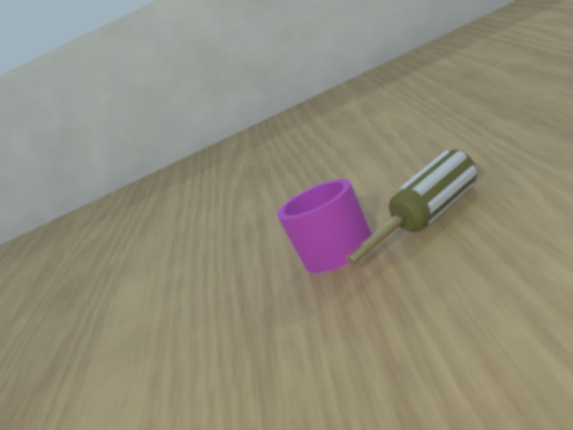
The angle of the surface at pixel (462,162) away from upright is 23 degrees.
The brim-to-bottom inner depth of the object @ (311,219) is 33mm.
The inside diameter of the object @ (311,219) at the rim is 37mm.
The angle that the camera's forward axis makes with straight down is 73 degrees.
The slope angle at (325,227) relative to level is 89 degrees.
